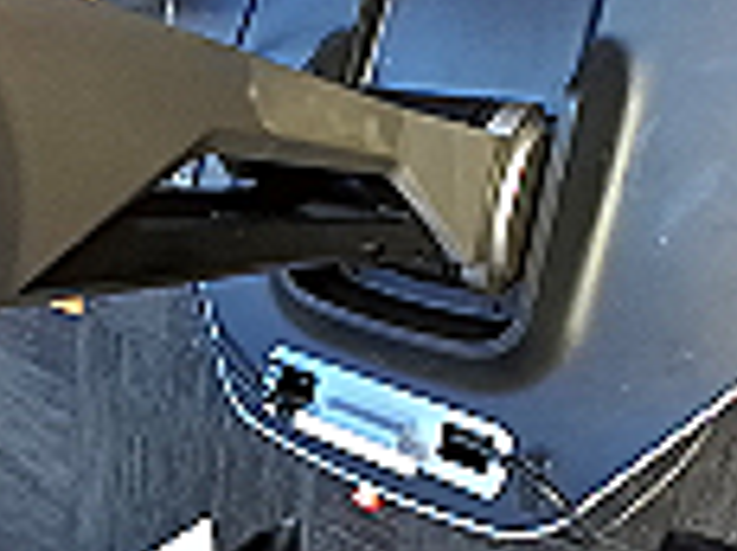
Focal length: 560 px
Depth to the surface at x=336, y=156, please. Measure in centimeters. I'd estimate 22.5 centimetres.
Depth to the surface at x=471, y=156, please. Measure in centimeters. I'd estimate 30.6 centimetres.
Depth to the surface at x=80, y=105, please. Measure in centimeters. I'd estimate 13.2 centimetres.
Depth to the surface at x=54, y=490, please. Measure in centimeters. I'd estimate 130.3 centimetres.
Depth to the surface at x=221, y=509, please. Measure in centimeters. I'd estimate 103.5 centimetres.
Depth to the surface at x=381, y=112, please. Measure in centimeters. I'd estimate 24.1 centimetres.
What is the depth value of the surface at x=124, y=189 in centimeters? Roughly 14.7 centimetres from the viewpoint.
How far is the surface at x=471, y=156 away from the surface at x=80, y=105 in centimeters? Looks like 21.4 centimetres.
